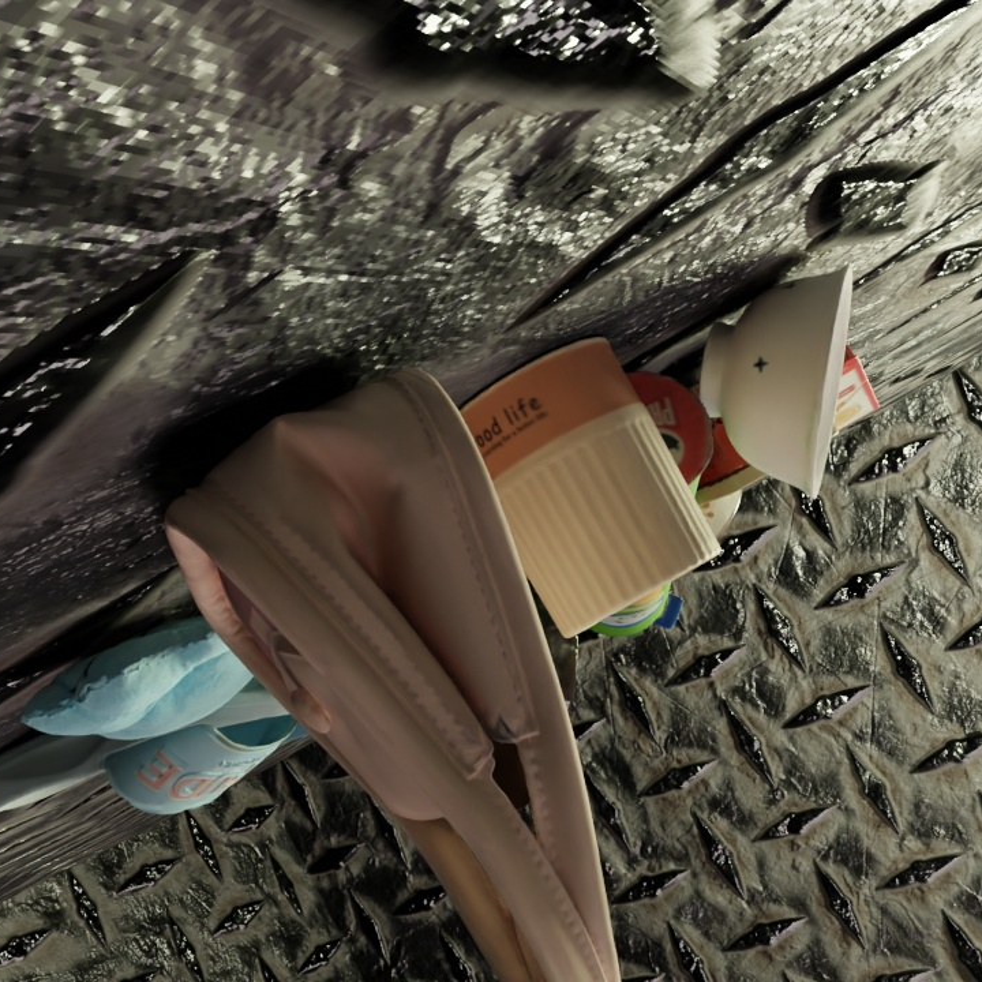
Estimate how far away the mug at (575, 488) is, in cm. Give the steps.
Endpoints: (520, 369), (643, 598)
Actual size ≈ 11.6 cm
Apparent size = √((643 − 520)² + (598 − 369)²) = 260 px
Focal length ≈ 1250 px
Distance from the camera = focal length × actual size / apparent size = 1250 × 11.6 / 260 = 55.8 cm
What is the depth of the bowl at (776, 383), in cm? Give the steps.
Endpoints: (846, 267), (809, 497)
Actual size ≈ 11.9 cm
Apparent size = √((846 − 809)² + (497 − 267)²) = 233 px
Distance from the camera = focal length × actual size / apparent size = 1250 × 11.9 / 233 = 63.8 cm
